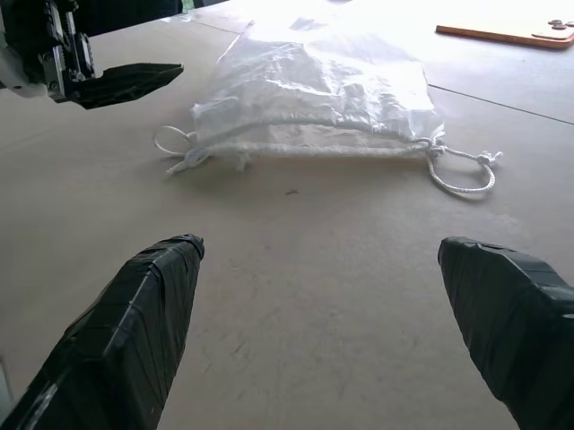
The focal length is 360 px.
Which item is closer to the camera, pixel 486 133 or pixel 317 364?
pixel 317 364

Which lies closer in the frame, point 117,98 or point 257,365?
point 257,365

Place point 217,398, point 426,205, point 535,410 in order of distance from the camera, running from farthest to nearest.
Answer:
point 426,205
point 217,398
point 535,410

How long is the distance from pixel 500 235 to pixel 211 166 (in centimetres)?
18.7

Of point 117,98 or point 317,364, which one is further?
point 117,98

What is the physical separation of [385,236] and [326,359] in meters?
0.078

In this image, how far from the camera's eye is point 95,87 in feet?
0.809

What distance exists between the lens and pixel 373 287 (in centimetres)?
16.9

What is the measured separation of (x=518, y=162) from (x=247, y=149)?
7.21 inches

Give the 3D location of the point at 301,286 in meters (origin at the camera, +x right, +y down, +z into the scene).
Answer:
(0.009, 0.035, 0.172)

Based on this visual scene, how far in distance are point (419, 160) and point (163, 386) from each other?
0.710ft

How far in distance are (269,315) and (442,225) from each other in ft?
0.357

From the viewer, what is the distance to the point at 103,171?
0.895 feet

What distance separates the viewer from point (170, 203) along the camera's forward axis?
0.762 feet

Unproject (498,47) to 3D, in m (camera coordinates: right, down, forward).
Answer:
(0.250, -0.196, 0.409)

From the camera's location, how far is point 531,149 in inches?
9.54

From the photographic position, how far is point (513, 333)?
0.068 metres

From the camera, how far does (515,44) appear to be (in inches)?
16.34

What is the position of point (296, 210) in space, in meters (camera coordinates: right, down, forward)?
(0.008, -0.003, 0.214)

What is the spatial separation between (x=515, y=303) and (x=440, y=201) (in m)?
0.152

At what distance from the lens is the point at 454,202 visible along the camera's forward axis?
0.210m

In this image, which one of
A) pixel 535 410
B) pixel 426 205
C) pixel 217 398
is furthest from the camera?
pixel 426 205

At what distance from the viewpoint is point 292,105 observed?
246mm
